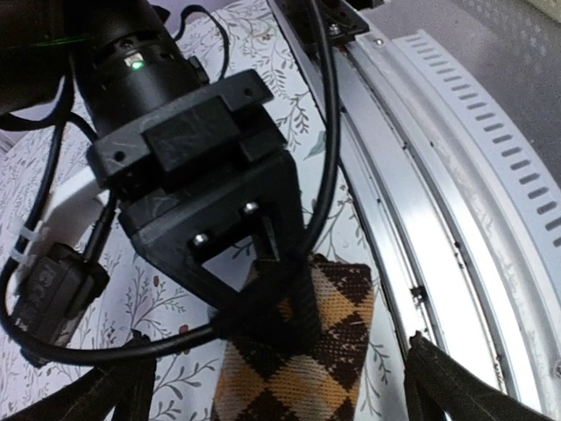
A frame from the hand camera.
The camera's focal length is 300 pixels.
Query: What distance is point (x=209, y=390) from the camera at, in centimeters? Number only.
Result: 14.3
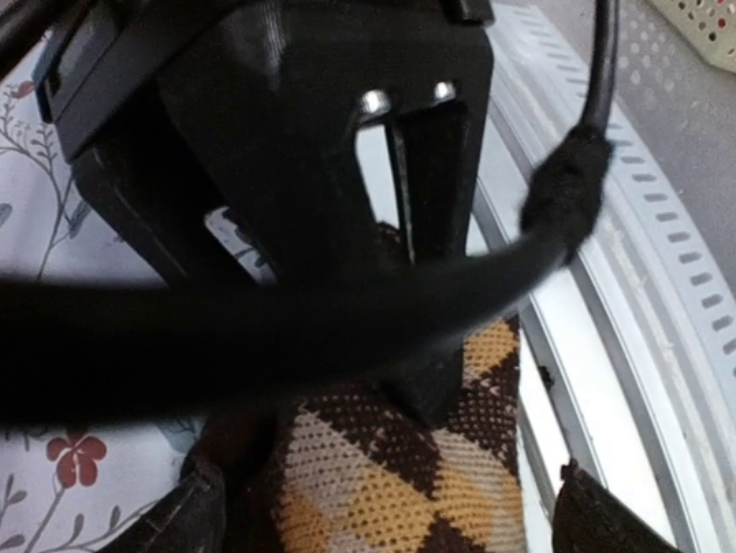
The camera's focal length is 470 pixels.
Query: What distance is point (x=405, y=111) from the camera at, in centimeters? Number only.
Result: 6.5
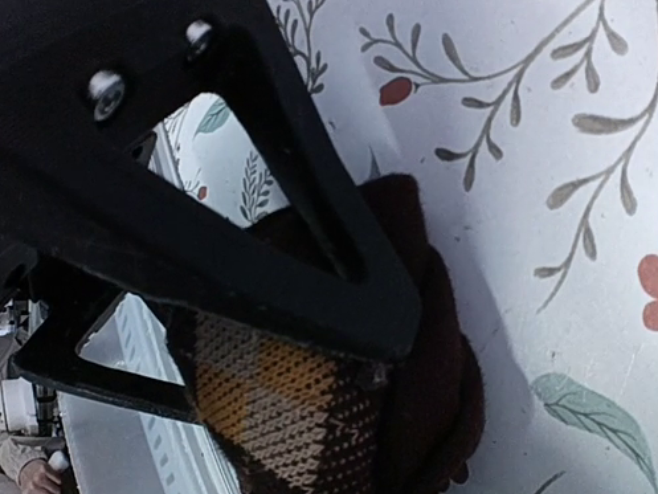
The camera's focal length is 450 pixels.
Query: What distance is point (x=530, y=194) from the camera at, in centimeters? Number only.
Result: 8.0
